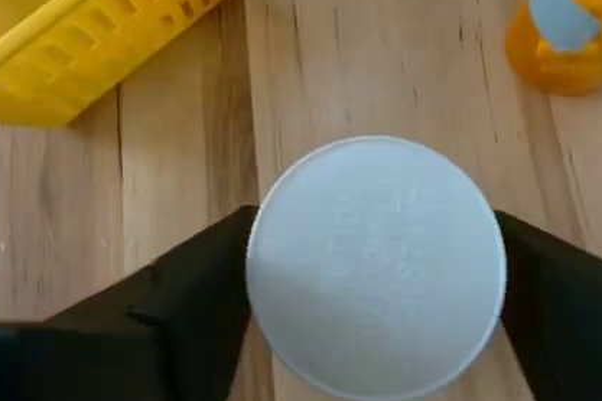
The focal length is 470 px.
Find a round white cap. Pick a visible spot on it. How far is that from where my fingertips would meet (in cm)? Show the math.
Where the fingertips would meet: pixel (378, 234), depth ≈ 11.0 cm
Round white cap: pixel (376, 267), depth ≈ 8.0 cm
Ahead = object depth − fingertip depth = 8.0 − 11.0 = -3.0 cm
Right of the fingertips ≈ -0.3 cm
Down from the fingertips ≈ 0.1 cm
Straight-line distance = √(ahead² + right² + down²) = √((-3.0)² + (-0.3)² + 0.1²) = 3.0 cm
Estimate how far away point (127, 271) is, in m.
0.14
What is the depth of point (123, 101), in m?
0.16
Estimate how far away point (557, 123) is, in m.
0.15
